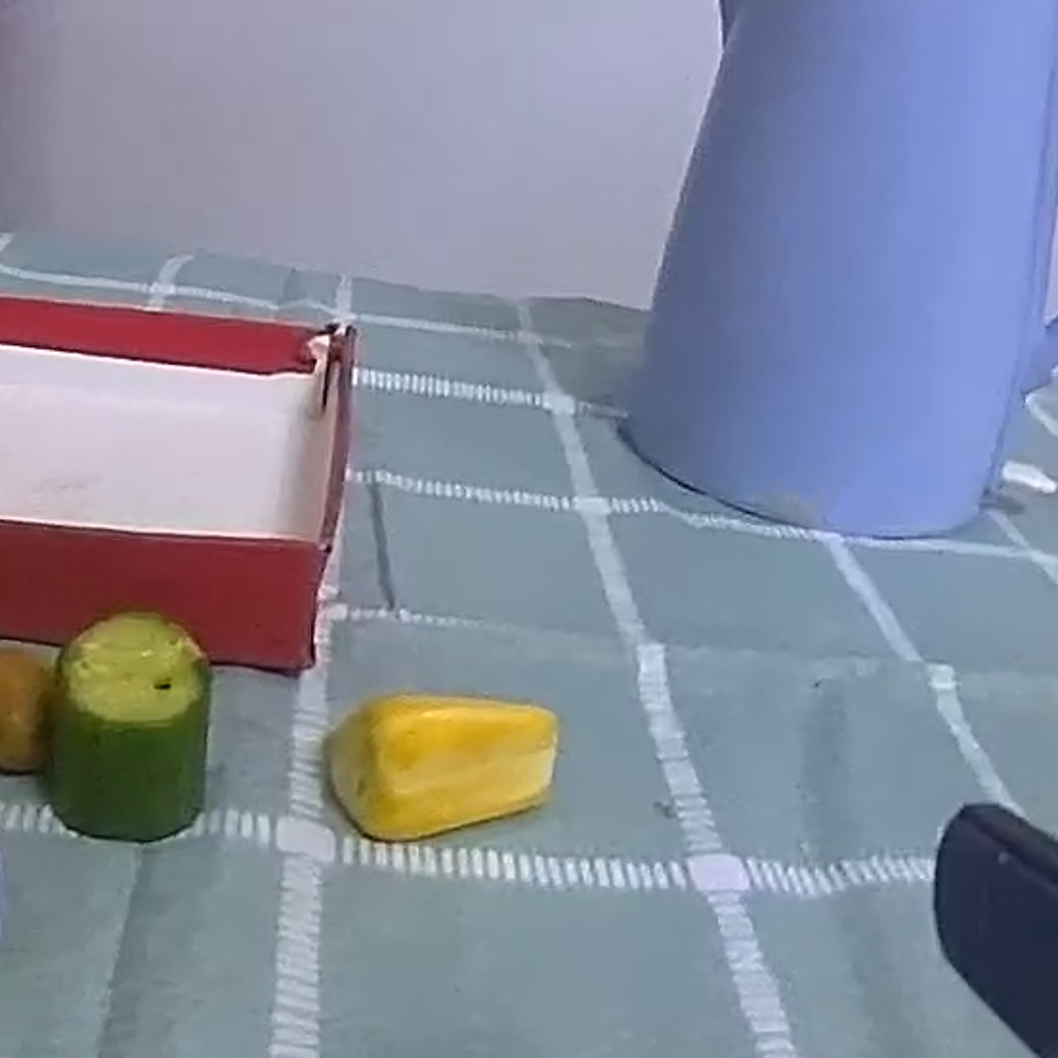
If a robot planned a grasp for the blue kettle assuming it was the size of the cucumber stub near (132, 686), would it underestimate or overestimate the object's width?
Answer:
underestimate
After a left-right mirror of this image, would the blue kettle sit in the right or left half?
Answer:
left
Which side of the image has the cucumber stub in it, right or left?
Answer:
left
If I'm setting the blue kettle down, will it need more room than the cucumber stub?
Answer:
yes
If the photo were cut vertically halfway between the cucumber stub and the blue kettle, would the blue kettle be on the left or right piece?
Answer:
right
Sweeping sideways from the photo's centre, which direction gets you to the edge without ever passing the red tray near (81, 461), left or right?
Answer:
right
